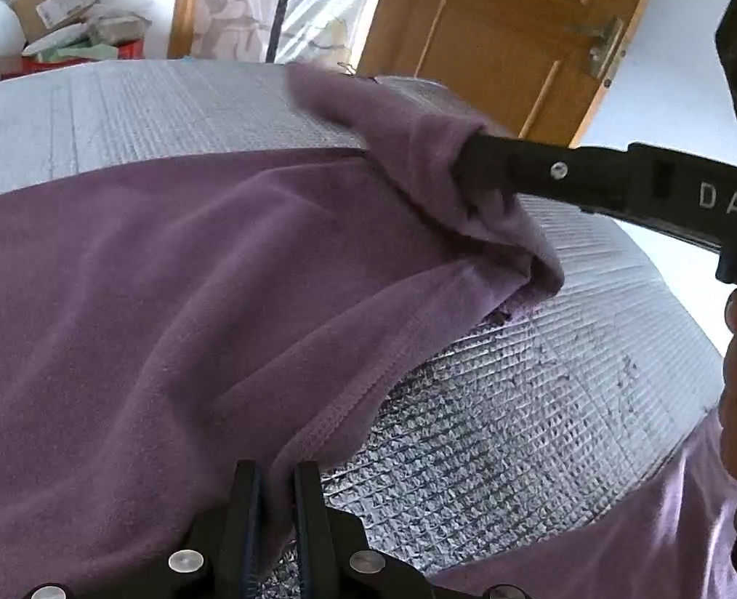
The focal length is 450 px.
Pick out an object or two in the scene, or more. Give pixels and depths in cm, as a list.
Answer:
- purple fleece garment (9, 323): 11.6 cm
- silver quilted table cover (155, 111): 27.2 cm

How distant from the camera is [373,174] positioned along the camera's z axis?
226mm

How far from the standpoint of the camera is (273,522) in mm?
105

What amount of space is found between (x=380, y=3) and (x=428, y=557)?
190.4 cm

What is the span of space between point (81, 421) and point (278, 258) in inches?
3.62

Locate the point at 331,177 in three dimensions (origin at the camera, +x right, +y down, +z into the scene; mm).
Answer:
(-17, -61, 218)

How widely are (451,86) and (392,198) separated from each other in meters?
1.312

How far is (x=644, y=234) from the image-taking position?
113.5cm

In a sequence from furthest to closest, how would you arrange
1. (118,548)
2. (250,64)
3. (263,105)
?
(250,64), (263,105), (118,548)

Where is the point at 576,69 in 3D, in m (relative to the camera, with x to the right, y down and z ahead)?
(0.548, -0.587, 0.948)

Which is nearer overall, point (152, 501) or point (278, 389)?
point (152, 501)

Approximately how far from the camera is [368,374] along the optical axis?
5.83 inches

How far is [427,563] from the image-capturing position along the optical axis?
0.395 ft

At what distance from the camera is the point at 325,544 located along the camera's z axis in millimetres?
78

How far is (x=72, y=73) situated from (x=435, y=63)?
131.9 centimetres

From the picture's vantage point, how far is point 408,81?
537 millimetres

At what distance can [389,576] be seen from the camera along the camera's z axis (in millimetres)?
69
